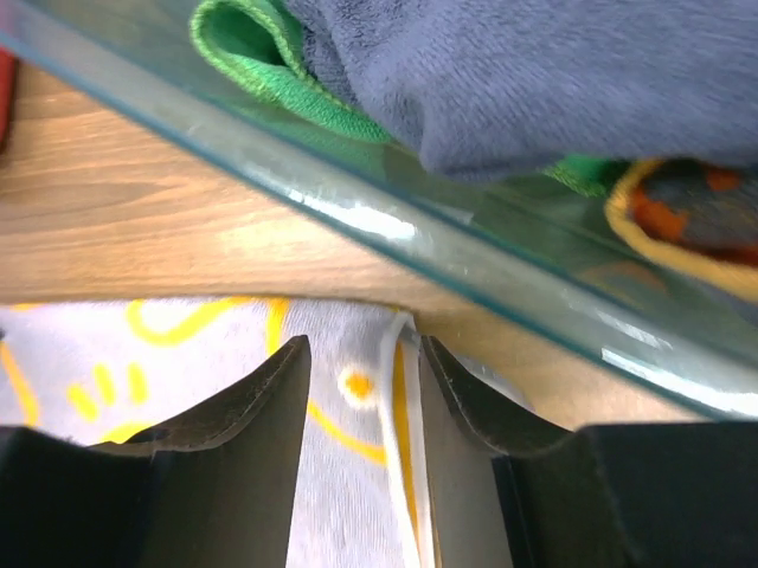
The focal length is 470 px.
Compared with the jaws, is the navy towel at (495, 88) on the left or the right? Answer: right
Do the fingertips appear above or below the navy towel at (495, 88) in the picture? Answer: below
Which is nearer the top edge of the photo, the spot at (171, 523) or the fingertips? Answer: the fingertips
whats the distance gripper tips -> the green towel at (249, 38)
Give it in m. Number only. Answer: 0.100
